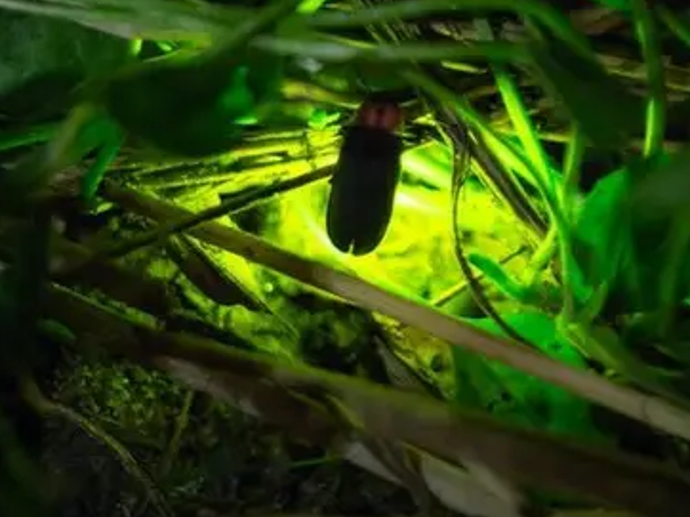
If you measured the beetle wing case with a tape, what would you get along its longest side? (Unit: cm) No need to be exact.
I'd guess 1 cm.
